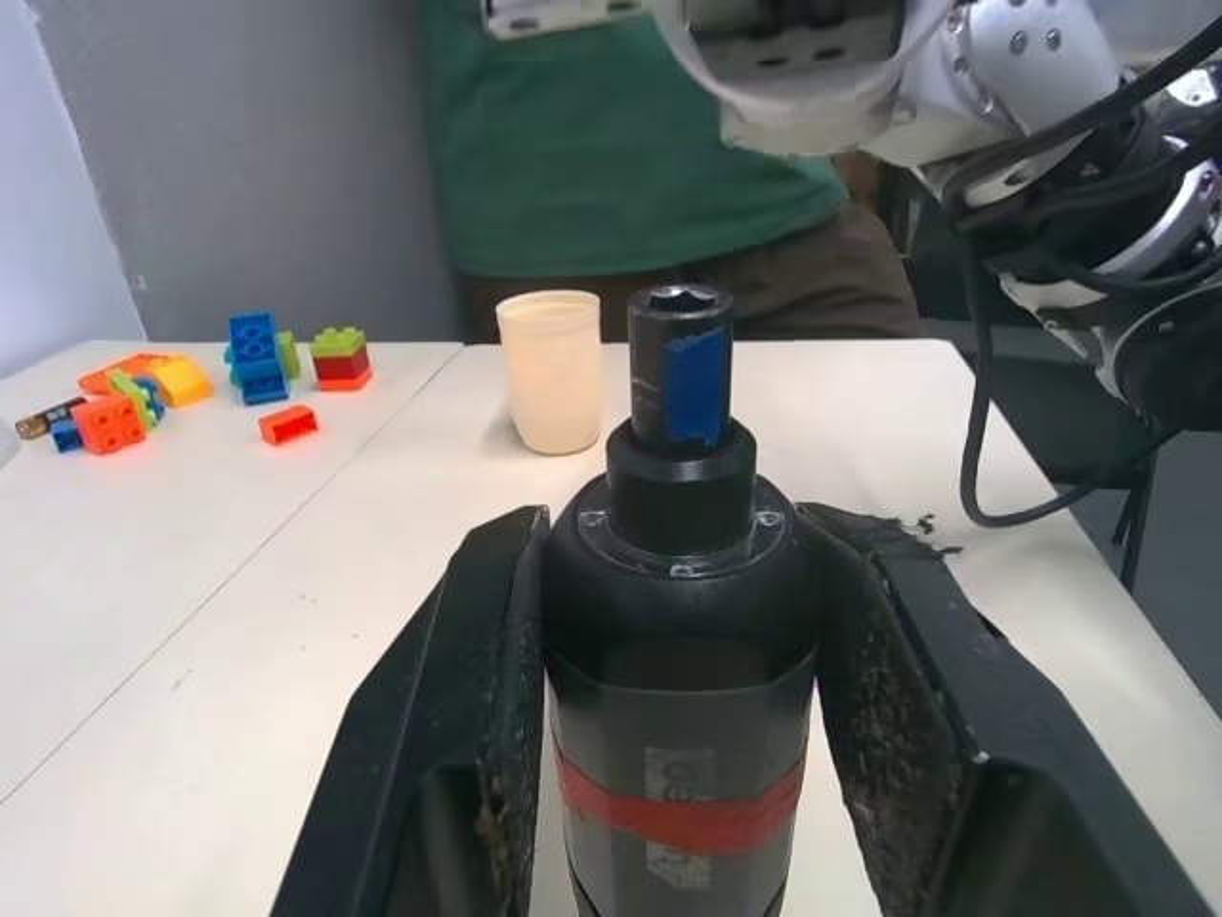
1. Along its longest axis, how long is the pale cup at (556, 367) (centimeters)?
about 10.1 centimeters
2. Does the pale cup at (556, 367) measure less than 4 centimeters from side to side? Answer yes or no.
no
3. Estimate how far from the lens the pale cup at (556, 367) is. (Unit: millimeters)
about 434 millimeters
